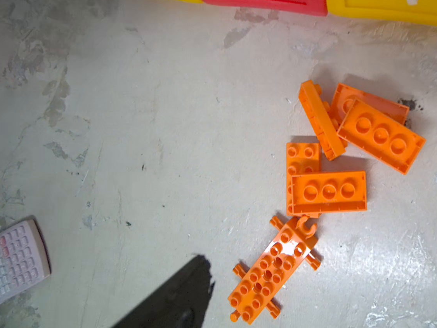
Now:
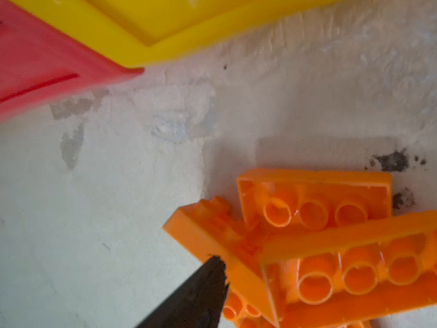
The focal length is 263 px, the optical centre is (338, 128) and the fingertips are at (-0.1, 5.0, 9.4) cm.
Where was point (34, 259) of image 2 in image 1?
[154, 92]
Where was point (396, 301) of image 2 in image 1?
[388, 159]
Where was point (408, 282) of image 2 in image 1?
[396, 155]
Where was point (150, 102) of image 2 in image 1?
[299, 32]
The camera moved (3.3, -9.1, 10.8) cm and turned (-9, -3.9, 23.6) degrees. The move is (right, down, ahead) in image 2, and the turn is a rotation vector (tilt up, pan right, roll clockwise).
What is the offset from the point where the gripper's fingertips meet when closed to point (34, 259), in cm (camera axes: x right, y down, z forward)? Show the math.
Same point in image 1: (154, 92)
Lens distortion: small
Without the rotation = (154, 92) rotated by (9, 3.9, -23.6) degrees = (170, 124)
Parallax in x = 170 - 34 = 136 px
Pixels from centre = 170 - 338 = -168 px
Depth = (focal length * move right - pixels from centre * move ahead) / parallax = (263 * 3.3 - (-168) * 10.8) / 136 = (867.9 - (-1814.4)) / 136 = 2682.3 / 136 = 19.7 cm
Right of the camera ≈ -22.9 cm
Down from the camera ≈ 9.2 cm
From the fingertips = (right, down, depth) - fingertips = (-22.9, 9.2, 19.7) - (-0.1, 5.0, 9.4) = (-22.8, 4.2, 10.3) cm
Between the fingers? no
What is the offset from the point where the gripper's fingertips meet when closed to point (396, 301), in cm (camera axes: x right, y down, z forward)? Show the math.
Same point in image 1: (388, 159)
Lens distortion: small
Without the rotation = (388, 159) rotated by (9, 3.9, -23.6) degrees = (406, 92)
Parallax in y = 92 - 301 = -209 px
Pixels from centre = 92 - 128 = -36 px
Depth = (focal length * move down - pixels from centre * move ahead) / parallax = (263 * (-9.1) - (-36) * 10.8) / (-209) = (-2393.3 - (-388.8)) / (-209) = -2004.5 / (-209) = 9.6 cm
Right of the camera ≈ 2.1 cm
Down from the camera ≈ 5.9 cm
From the fingertips = (right, down, depth) - fingertips = (2.1, 5.9, 9.6) - (-0.1, 5.0, 9.4) = (2.2, 0.9, 0.2) cm
Between the fingers? maybe
